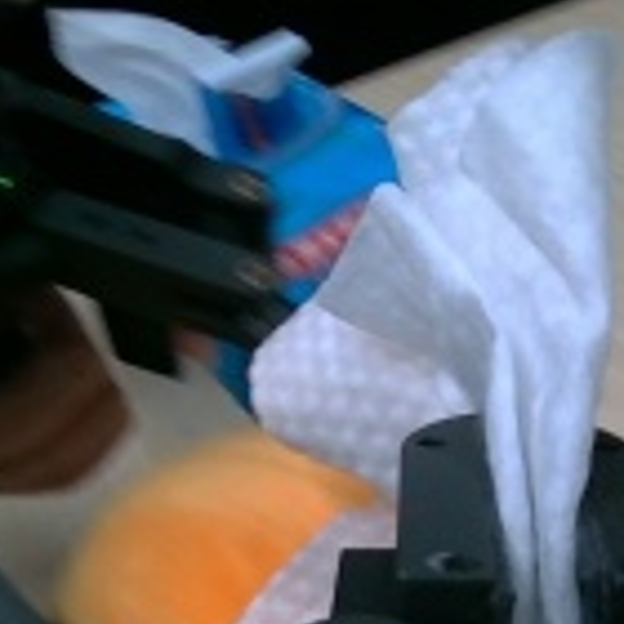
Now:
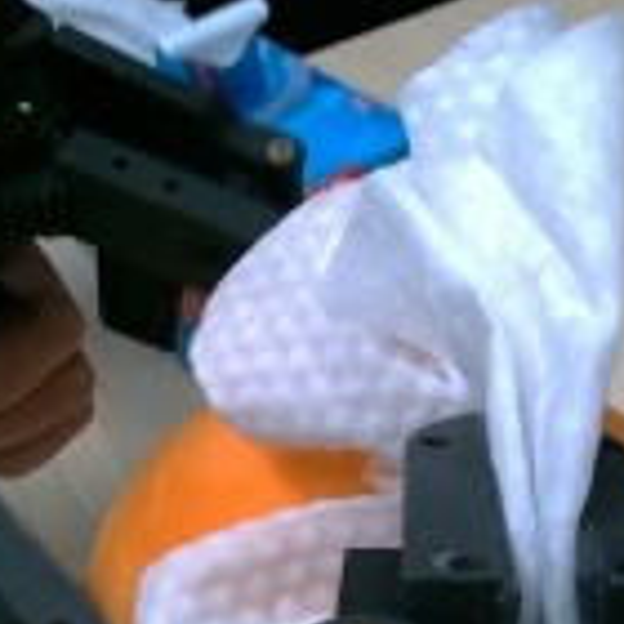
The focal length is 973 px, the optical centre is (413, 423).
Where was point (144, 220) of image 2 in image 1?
moved
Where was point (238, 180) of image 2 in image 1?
moved
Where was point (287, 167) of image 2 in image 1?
moved
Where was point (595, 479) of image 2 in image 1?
moved
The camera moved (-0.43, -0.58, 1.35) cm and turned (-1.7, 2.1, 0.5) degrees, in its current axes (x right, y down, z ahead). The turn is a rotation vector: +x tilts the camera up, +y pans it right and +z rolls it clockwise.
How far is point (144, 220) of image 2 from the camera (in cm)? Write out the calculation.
In image 1: it moved, so can't triangulate
Depth by eye ≈ 18.3 cm
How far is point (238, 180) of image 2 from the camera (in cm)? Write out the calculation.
In image 1: it moved, so can't triangulate
Depth by eye ≈ 19.8 cm
